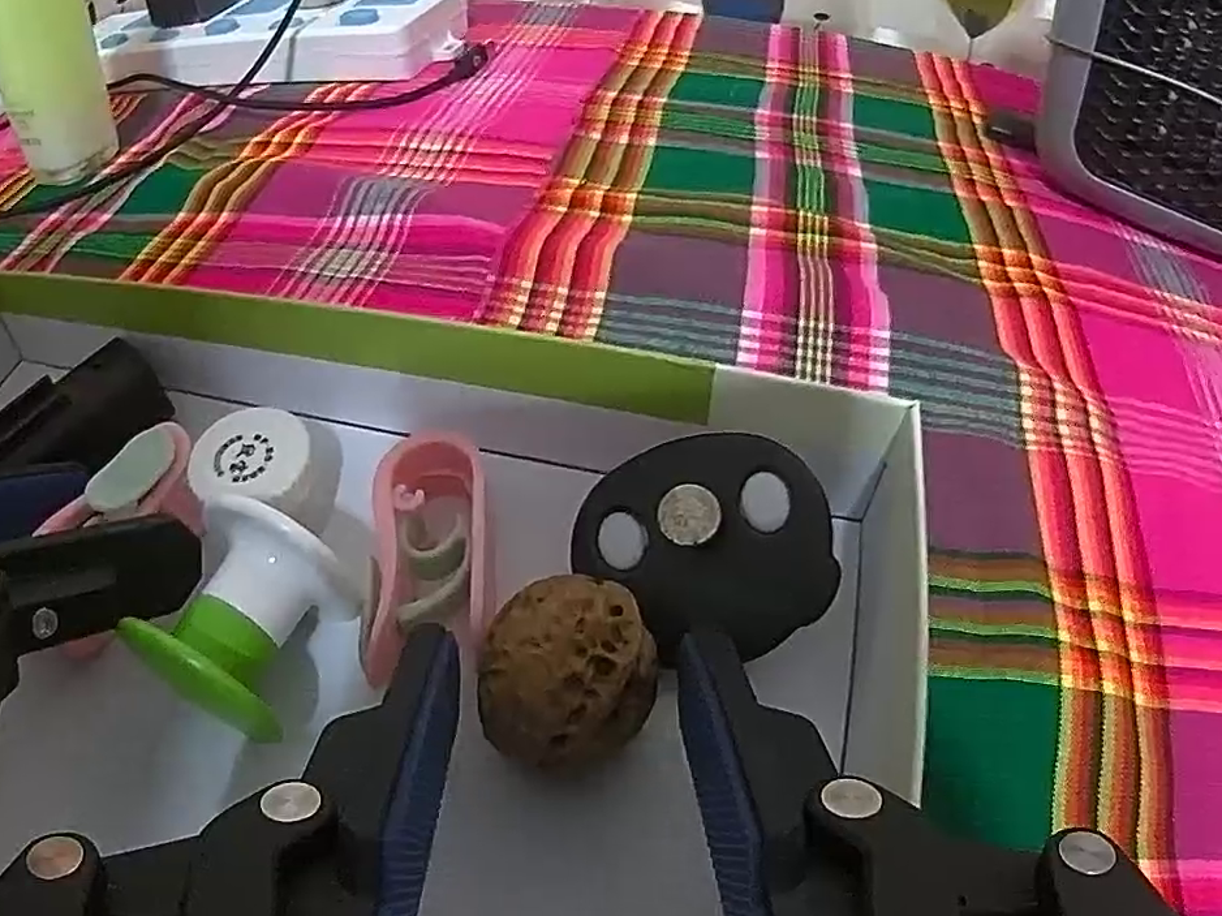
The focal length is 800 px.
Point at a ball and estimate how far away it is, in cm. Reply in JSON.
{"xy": [564, 675], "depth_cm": 11.1}
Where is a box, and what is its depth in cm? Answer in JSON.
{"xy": [894, 564], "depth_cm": 12.4}
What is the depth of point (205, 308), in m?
0.164
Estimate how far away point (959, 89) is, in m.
0.320
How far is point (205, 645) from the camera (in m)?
0.116
